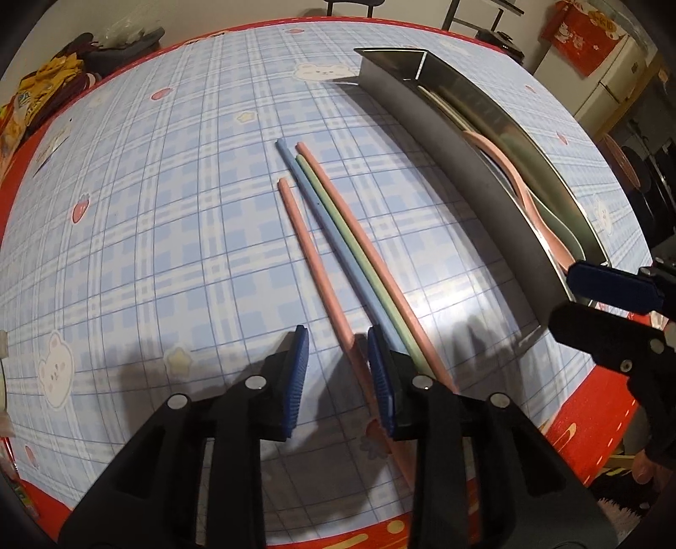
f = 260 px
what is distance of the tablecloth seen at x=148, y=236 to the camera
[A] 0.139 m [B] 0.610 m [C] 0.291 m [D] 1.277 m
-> A
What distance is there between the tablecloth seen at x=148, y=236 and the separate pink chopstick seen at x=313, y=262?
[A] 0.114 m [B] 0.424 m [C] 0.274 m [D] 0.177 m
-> A
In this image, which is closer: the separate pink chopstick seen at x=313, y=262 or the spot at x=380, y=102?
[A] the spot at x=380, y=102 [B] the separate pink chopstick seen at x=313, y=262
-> B
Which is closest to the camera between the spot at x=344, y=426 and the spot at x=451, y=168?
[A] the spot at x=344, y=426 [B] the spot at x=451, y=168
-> A
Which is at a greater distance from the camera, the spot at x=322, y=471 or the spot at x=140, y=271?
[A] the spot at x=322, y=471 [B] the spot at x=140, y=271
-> B
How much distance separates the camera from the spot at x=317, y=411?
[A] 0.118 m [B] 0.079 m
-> A
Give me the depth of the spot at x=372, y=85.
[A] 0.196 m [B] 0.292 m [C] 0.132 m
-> A
